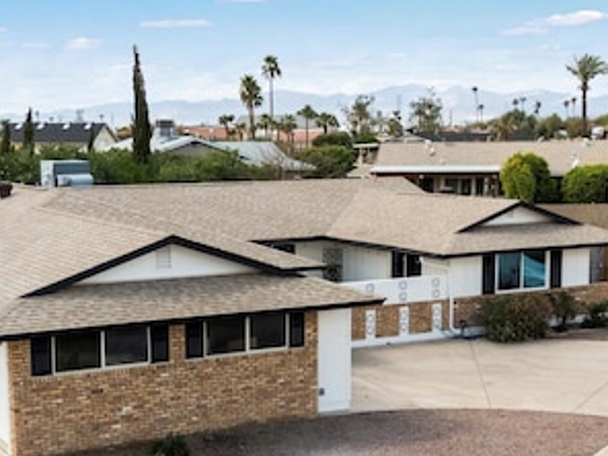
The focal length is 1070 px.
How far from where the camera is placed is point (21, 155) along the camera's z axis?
172 ft

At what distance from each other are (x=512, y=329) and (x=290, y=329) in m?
10.1

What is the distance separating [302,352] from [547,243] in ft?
40.0

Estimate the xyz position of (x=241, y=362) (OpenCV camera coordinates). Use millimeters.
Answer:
(-1150, 2467, 19398)

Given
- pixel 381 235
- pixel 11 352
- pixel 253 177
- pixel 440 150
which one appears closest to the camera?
pixel 11 352

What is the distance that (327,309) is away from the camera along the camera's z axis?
65.9ft

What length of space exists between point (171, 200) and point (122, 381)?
54.5 ft

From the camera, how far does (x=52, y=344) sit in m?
17.6

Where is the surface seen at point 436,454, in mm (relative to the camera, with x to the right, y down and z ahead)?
(2229, 3814, 17715)

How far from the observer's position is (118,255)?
19.8 metres

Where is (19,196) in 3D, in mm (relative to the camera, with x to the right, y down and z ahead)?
(-8246, -914, 30917)

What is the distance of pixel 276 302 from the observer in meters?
19.6

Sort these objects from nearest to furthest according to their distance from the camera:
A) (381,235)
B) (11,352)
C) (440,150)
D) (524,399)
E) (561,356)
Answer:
(11,352), (524,399), (561,356), (381,235), (440,150)

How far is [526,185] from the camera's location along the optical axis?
54260 mm

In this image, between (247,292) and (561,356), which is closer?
(247,292)

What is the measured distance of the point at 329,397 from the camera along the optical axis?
20.8m

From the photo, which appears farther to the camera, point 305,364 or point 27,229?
point 27,229

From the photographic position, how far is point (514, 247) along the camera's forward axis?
29.4m

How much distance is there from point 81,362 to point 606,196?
37663 mm

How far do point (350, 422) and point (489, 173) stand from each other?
184 feet

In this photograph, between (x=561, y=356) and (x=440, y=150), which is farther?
(x=440, y=150)

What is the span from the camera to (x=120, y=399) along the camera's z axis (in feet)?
59.4

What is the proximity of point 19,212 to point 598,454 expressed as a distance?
16.2m
